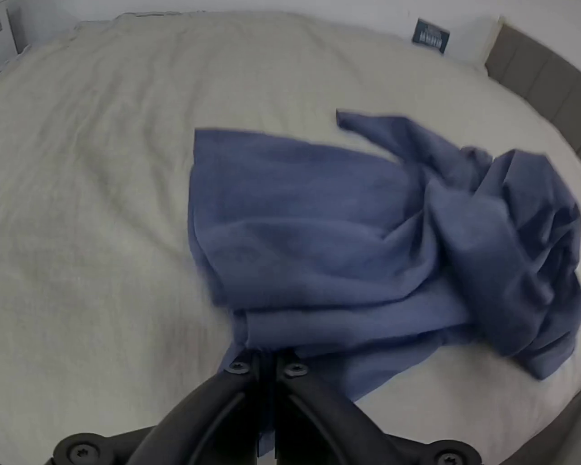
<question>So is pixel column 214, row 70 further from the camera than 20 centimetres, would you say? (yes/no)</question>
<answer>Yes.</answer>
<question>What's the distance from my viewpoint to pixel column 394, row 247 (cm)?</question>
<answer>Close to 16.2 centimetres.</answer>
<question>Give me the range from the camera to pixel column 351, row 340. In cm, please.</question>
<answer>The depth is 11.7 centimetres.</answer>
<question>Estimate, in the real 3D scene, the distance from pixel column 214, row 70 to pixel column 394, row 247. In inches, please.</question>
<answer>About 11.8 inches, straight-line.</answer>
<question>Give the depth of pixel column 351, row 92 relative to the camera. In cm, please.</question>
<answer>It's 29.8 centimetres away.</answer>
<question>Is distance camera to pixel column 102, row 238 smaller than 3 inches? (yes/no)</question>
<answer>No.</answer>
